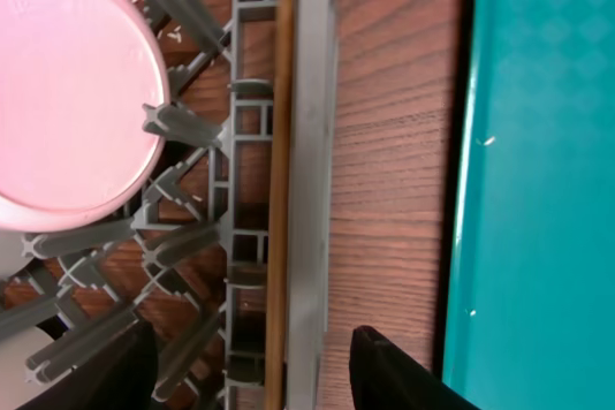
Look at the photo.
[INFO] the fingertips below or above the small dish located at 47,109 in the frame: below
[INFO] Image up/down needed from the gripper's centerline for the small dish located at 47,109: up
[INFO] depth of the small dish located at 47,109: 0.126 m
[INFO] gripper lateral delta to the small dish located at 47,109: 0.070 m to the left
